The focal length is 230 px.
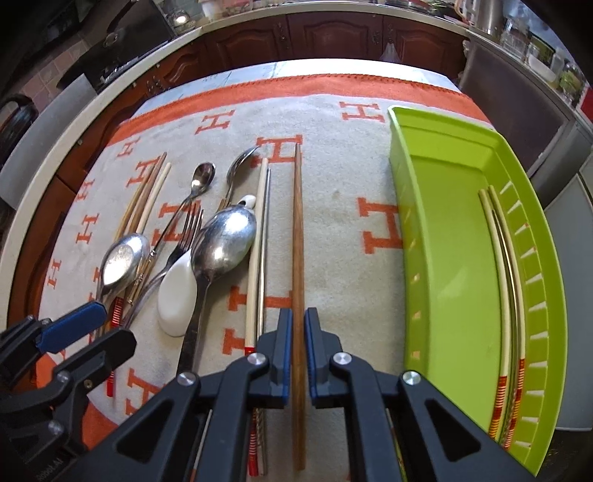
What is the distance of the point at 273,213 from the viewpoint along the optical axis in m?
0.163

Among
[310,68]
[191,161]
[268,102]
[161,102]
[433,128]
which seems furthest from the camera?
[161,102]

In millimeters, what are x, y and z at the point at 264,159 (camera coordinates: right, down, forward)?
(-30, -84, 186)

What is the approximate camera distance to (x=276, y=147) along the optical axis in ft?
0.637

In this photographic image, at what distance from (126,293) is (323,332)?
0.162 metres

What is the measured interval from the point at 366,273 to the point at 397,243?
0.032 m

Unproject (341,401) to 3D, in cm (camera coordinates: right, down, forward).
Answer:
(1.5, 5.2, 6.7)

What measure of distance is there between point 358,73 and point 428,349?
372mm

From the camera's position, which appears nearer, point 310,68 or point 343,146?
point 343,146

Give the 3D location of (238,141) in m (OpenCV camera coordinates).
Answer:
(-0.060, -0.115, 0.206)

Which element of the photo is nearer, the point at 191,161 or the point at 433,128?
the point at 433,128

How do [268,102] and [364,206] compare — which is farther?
[268,102]

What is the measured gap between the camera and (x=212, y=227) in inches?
5.75

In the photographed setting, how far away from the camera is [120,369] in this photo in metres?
0.127

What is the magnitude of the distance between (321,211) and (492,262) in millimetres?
139

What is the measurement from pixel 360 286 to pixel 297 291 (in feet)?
0.128

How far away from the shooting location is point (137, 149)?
0.808ft

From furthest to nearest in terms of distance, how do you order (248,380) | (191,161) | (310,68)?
1. (310,68)
2. (191,161)
3. (248,380)

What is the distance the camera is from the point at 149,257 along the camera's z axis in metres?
0.162

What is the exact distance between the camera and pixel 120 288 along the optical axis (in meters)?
0.137

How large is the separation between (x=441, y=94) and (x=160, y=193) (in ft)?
1.298

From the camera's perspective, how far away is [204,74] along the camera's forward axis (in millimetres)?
648

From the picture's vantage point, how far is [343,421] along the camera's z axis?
103 mm
